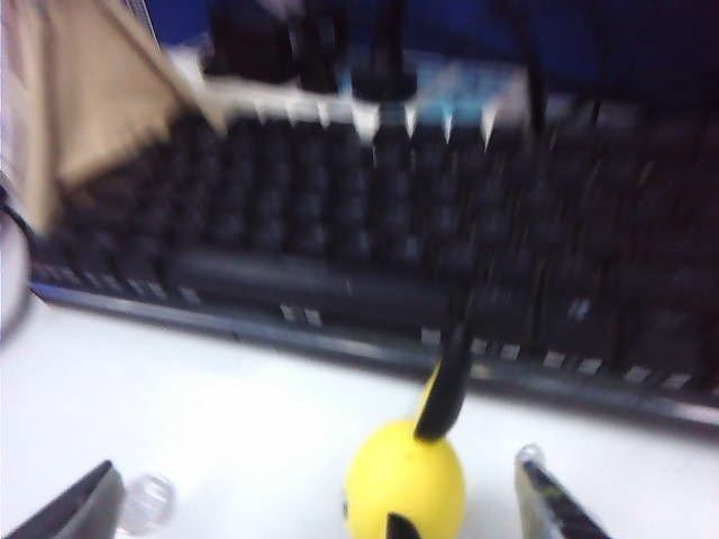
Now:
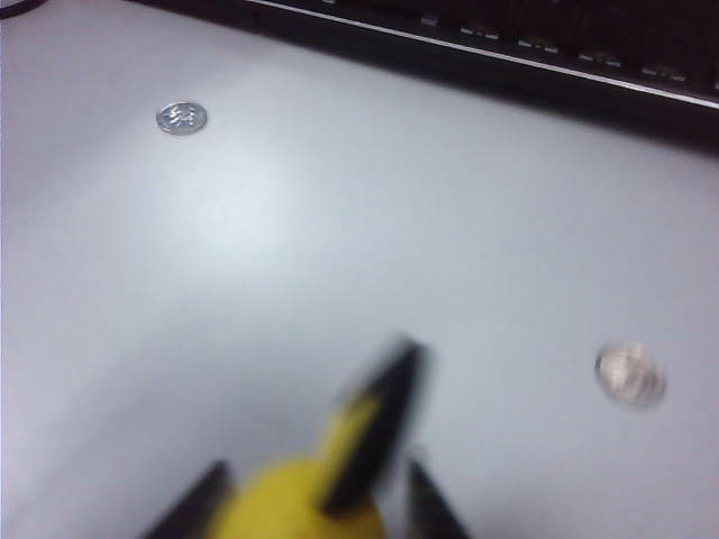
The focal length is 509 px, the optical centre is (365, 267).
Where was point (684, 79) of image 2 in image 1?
out of view
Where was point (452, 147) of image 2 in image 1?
[486, 513]
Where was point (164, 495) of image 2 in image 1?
out of view
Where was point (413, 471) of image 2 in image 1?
on the gripper
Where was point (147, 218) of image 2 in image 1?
out of view
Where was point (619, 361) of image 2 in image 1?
out of view
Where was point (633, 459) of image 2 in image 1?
out of view
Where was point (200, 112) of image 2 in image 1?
[172, 497]
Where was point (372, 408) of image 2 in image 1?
moved
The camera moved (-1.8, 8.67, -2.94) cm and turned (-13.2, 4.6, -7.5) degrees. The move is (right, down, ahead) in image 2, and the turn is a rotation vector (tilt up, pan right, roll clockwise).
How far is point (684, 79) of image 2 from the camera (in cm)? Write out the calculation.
In image 1: out of view, so can't triangulate
Estimated depth ≈ 19.0 cm
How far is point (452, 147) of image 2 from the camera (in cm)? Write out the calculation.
In image 1: (486, 513)
Lens distortion: small
Without the rotation = (486, 513) rotated by (13.2, -4.6, 7.5) degrees = (413, 388)
Shift in y = 388 - 147 = 241 px
Pixels from centre = 388 - 267 = 121 px
Depth = (focal length × move down - pixels from centre × move ahead) / shift = (509 × 8.67 - 121 × (-2.94)) / 241 = (4413.03 - (-355.74)) / 241 = 4768.77 / 241 = 19.8 cm
